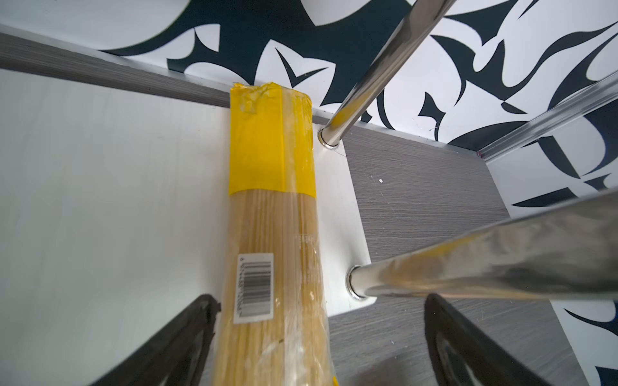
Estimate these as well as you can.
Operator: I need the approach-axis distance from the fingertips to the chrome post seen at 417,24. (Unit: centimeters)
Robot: about 13.0 cm
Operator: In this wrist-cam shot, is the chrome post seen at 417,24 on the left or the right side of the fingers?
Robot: right
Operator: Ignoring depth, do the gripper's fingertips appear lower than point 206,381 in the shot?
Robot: no
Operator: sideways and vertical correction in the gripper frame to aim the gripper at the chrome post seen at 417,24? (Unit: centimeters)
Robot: 7.6 cm right, then 11.6 cm up
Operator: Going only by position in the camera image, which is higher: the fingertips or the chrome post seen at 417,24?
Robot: the chrome post seen at 417,24
